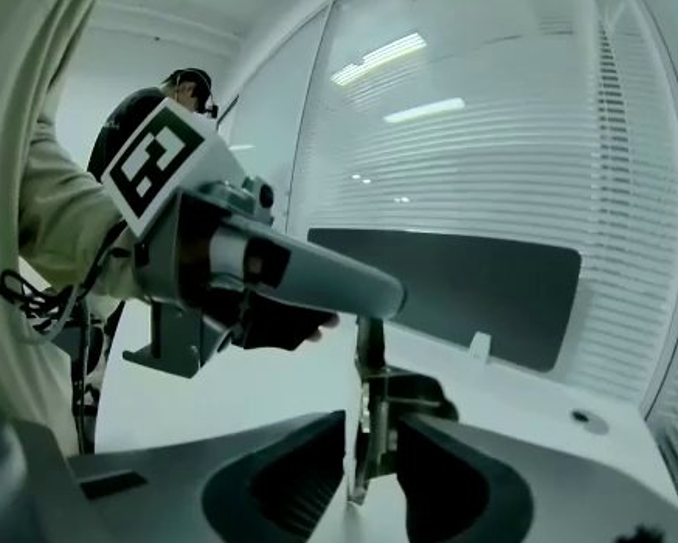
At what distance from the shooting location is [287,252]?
11.3cm

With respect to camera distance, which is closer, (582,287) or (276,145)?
(582,287)

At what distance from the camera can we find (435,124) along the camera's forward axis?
1.873 feet

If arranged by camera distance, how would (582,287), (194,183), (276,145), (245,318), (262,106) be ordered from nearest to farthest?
(194,183)
(245,318)
(582,287)
(276,145)
(262,106)

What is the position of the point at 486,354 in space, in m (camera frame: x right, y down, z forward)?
(0.302, 0.169, 0.405)

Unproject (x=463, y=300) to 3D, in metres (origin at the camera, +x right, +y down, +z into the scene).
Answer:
(0.267, 0.060, 0.459)

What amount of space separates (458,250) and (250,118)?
2076 millimetres

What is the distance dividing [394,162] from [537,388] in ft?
2.256

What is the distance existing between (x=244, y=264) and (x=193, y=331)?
5.6cm

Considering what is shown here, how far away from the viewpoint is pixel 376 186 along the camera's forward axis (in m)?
0.725

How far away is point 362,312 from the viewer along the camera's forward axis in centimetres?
12.6

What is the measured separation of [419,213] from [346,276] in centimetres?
55.4

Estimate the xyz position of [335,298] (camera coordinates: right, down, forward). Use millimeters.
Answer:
(-2, 14, 121)

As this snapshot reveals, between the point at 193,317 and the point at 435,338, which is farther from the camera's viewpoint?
the point at 435,338

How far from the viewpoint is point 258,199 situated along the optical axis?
0.163 metres

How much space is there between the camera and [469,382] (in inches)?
13.27

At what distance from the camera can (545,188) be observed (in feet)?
1.213

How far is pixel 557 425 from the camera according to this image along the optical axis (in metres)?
0.202

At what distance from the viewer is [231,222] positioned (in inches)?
4.46

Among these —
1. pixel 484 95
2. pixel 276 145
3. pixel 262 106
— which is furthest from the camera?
pixel 262 106

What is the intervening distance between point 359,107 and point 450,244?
673 millimetres

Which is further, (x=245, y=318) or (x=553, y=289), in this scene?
(x=553, y=289)

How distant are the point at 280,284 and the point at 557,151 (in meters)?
0.597
